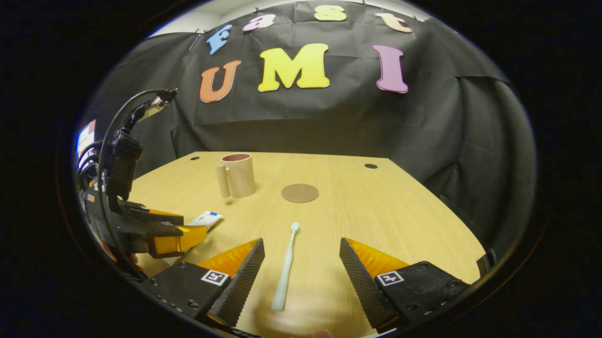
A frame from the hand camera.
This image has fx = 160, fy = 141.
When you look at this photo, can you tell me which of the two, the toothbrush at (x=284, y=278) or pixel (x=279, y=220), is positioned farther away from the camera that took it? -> pixel (x=279, y=220)
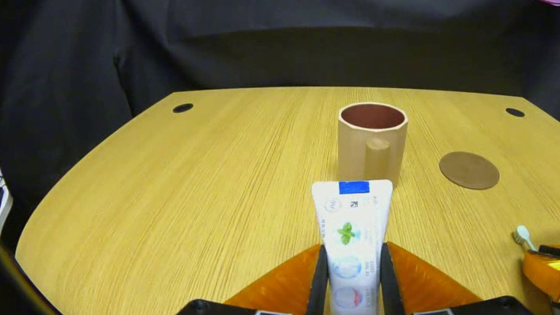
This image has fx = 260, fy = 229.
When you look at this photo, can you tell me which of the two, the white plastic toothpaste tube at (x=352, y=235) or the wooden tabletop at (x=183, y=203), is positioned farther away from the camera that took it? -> wooden tabletop
